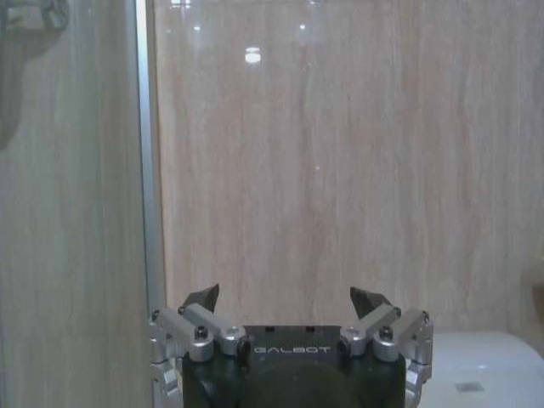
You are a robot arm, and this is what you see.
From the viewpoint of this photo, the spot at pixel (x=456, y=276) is 67.6 cm away.
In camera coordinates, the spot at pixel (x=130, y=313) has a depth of 61.9 cm.
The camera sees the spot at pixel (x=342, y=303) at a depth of 67.2 cm.
